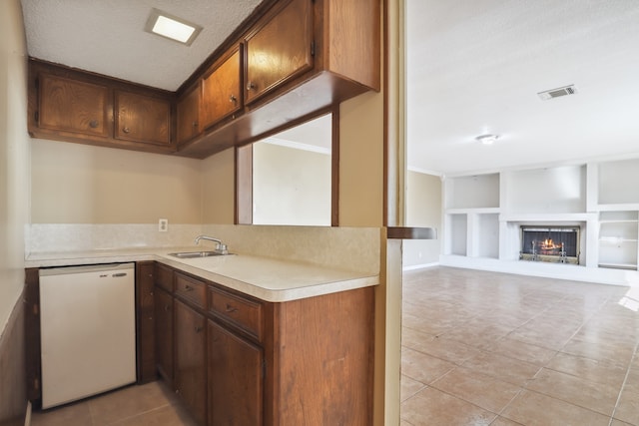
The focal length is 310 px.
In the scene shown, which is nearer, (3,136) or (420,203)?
(3,136)

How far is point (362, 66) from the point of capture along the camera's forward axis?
1375 mm

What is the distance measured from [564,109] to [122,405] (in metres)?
4.97

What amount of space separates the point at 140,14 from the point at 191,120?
84 cm

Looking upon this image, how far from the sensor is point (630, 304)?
14.7 ft

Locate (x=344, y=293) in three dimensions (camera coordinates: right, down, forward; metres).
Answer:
(0.11, 0.34, 1.31)

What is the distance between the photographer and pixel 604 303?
4.52 metres

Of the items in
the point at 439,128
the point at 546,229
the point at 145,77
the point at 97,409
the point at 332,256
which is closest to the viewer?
the point at 332,256

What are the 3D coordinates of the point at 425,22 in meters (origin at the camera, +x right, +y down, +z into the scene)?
(0.71, -1.27, 2.07)

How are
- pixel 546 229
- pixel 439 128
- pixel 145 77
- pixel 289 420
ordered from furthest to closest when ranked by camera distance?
pixel 546 229, pixel 439 128, pixel 145 77, pixel 289 420

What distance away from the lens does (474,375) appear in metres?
2.34

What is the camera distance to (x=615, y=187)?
20.4 ft

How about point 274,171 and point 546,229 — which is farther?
point 546,229

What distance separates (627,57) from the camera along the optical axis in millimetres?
2482

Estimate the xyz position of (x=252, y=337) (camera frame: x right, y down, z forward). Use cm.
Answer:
(-26, 48, 120)

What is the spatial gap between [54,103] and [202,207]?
53.4 inches

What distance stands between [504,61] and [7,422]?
3588mm

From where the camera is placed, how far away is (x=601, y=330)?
3.37 meters

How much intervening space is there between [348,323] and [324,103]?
110 cm

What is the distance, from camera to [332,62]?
4.15ft

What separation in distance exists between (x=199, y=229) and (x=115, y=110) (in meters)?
1.23

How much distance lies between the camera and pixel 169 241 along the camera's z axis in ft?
9.59
